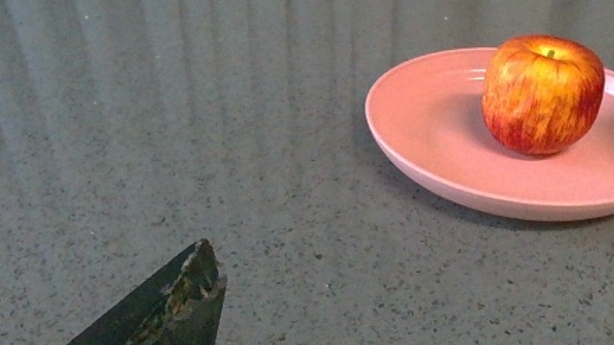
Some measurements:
<question>The plate at (423, 105) closer than 45 cm to the fingertips?</question>
<answer>Yes</answer>
<question>Give the horizontal offset in the image from the fingertips to the apple at (545, 79). Round it.</question>
<answer>The lateral shift required before the jaws line up with the apple at (545, 79) is 7 cm right.</answer>
